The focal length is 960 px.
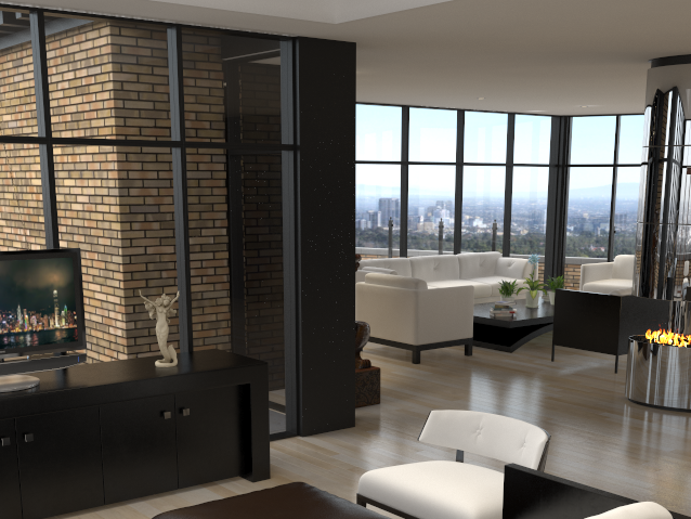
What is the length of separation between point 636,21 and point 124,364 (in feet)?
12.0

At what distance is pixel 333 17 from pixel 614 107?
765cm

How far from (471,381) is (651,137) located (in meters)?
2.63

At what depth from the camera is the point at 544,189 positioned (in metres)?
14.4

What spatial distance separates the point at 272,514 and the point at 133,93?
3142 millimetres

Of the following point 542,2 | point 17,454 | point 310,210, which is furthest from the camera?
point 310,210

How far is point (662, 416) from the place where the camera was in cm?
744

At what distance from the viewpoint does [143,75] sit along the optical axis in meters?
6.04

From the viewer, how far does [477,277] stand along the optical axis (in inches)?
509

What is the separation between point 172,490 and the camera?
18.1 ft

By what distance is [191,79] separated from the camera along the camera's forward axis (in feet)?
20.5

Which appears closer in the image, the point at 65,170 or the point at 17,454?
the point at 17,454

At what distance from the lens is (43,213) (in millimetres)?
5695

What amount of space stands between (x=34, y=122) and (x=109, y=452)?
193 centimetres

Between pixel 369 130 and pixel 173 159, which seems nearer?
pixel 173 159

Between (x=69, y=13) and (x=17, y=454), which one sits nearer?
(x=17, y=454)

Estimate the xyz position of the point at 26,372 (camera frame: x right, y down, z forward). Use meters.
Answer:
(-1.73, 0.61, 5.16)

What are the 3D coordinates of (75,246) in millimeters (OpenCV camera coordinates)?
(-1617, -72, 5818)

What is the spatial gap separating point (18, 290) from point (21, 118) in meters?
1.06

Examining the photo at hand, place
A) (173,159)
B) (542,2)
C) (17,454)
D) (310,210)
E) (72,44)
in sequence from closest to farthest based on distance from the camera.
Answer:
1. (17,454)
2. (542,2)
3. (72,44)
4. (173,159)
5. (310,210)

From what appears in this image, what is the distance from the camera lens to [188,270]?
623 centimetres

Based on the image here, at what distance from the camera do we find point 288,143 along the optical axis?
6.72 m

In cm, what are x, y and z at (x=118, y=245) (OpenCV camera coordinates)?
(-140, -8, 599)
